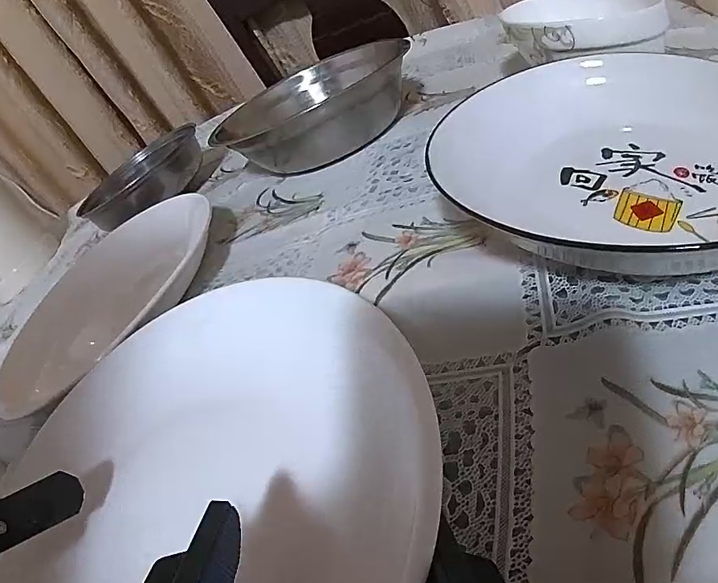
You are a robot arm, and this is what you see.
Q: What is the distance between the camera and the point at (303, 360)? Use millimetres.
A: 169 millimetres
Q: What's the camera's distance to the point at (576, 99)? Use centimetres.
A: 23.1 centimetres
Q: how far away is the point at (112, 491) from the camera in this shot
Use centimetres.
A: 18.2 centimetres
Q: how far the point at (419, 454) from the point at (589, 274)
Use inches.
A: 3.9 inches
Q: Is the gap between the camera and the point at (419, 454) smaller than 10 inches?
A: Yes
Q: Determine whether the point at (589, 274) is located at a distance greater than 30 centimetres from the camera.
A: No
